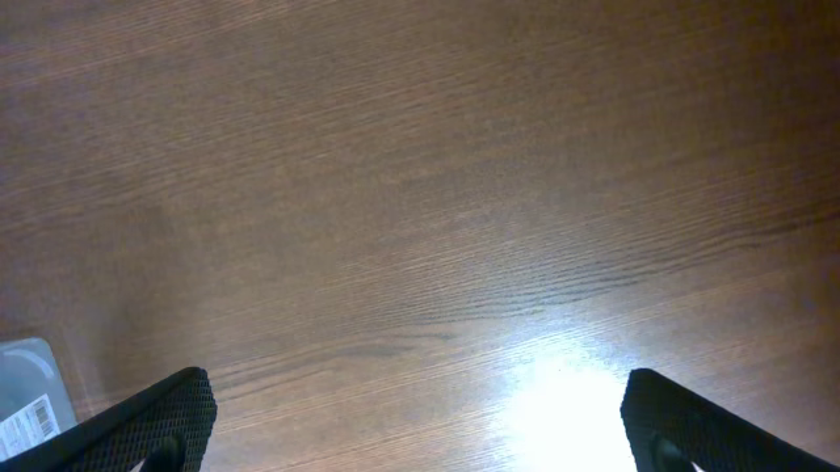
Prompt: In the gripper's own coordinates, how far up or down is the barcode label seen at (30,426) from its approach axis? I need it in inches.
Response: down by 6.9in

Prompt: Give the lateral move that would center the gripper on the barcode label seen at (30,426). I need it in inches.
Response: left by 10.7in

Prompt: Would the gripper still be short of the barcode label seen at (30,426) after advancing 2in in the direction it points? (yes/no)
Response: yes

